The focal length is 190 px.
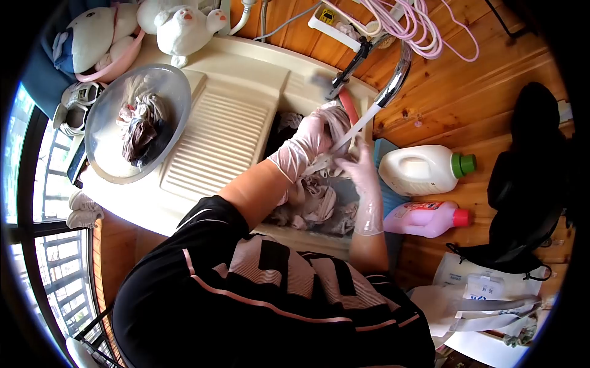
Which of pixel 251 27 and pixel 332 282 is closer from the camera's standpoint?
pixel 332 282

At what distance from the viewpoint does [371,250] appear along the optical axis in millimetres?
336

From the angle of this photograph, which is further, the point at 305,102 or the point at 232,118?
the point at 305,102

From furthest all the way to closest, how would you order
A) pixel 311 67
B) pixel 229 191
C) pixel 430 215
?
pixel 311 67 > pixel 430 215 > pixel 229 191

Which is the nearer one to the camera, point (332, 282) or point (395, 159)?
point (332, 282)

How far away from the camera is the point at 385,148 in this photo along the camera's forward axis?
529mm

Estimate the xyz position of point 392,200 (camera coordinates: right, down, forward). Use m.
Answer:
(0.306, 0.060, 0.508)

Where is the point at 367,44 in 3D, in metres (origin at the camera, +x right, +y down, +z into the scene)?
(0.162, -0.291, 0.301)

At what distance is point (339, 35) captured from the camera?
313 mm

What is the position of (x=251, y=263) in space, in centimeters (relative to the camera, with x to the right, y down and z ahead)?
(-4.2, 8.9, 18.4)

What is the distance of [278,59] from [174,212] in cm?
53.7

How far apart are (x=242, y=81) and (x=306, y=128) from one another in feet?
0.98

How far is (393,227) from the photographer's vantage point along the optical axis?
0.44m

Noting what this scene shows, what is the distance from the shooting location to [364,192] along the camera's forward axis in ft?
1.26

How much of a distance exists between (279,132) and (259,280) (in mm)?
497

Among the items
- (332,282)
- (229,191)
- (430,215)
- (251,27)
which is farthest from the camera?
(251,27)

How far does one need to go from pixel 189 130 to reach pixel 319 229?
1.681 feet

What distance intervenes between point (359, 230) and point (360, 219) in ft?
0.08

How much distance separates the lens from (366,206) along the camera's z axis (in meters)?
0.39

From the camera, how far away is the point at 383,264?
1.083ft

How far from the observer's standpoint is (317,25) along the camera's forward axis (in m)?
0.30

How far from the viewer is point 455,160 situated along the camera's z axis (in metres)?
0.30

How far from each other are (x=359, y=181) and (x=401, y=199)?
25.1 centimetres
